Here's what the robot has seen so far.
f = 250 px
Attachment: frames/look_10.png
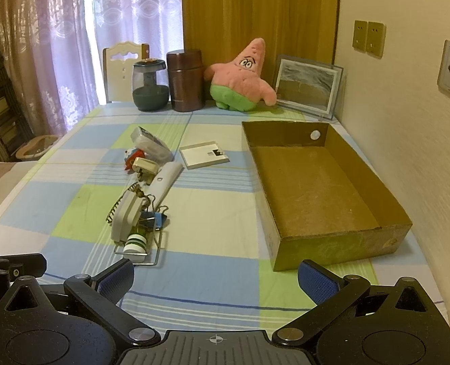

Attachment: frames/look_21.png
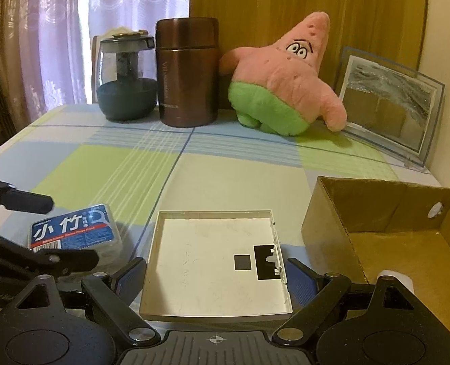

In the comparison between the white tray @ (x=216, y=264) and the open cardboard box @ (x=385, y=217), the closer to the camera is the white tray.
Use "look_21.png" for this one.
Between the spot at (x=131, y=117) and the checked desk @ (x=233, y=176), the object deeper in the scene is the spot at (x=131, y=117).
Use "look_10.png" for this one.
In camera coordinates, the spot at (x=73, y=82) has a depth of 1.55 metres.
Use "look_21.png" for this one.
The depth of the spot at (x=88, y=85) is 1.27 metres.
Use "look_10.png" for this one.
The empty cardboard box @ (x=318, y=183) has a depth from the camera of 0.46 metres.
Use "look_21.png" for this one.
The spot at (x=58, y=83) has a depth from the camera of 1.27 metres.
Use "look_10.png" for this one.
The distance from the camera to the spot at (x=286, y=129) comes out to 0.55 metres.
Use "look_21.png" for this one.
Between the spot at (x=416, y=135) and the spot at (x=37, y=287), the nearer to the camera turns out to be the spot at (x=37, y=287).
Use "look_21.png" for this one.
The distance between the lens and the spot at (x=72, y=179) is 0.28 metres.
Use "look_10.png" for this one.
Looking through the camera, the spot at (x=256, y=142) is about 0.56 metres away.
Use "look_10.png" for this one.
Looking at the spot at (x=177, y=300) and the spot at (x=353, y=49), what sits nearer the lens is the spot at (x=177, y=300).
